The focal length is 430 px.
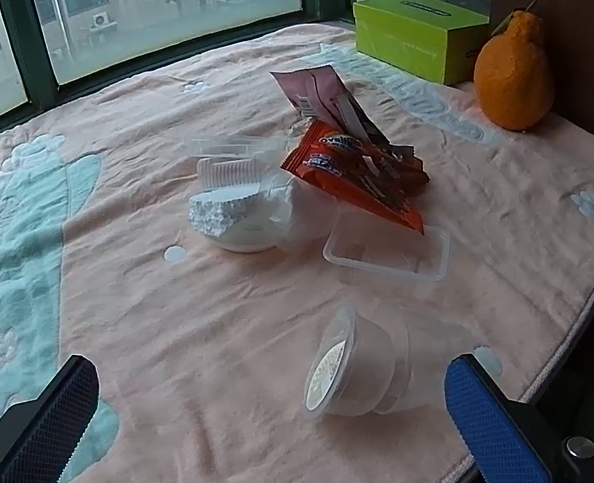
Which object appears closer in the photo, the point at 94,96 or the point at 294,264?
the point at 294,264

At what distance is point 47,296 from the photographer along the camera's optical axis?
31.5 cm

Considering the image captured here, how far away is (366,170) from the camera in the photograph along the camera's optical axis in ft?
1.121

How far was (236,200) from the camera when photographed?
30.4 centimetres

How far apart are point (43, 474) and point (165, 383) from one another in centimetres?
19.5

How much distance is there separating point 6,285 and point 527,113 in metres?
0.582

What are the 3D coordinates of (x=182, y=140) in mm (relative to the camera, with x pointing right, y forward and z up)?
(-135, 485, 119)

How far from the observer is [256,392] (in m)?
0.252

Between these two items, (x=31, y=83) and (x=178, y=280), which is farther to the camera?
(x=31, y=83)

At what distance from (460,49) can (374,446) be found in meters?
0.527

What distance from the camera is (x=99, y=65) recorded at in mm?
668

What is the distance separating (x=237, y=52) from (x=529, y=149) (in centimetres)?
50.3

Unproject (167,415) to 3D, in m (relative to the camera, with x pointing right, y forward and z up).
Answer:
(-0.078, 0.240, -0.108)

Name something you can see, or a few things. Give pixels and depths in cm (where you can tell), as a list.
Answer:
- large orange fruit (512, 78): 42.2 cm
- pink wrapper (321, 95): 34.0 cm
- clear plastic cup (362, 370)
- green box (417, 37): 55.4 cm
- pink blanket (142, 365): 26.8 cm
- clear plastic tray (386, 249)

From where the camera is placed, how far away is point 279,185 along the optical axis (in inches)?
12.39

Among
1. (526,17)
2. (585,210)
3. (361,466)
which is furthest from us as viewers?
(526,17)

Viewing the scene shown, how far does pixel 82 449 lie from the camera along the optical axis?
0.220 m

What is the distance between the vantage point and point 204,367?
266 mm
